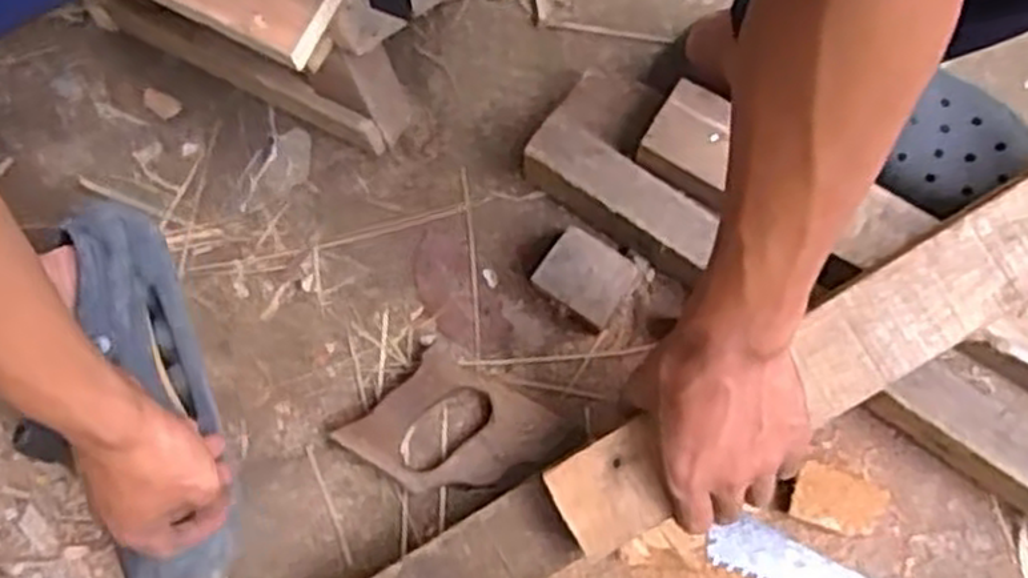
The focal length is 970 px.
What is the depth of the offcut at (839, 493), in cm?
66.2
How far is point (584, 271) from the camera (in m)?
0.681
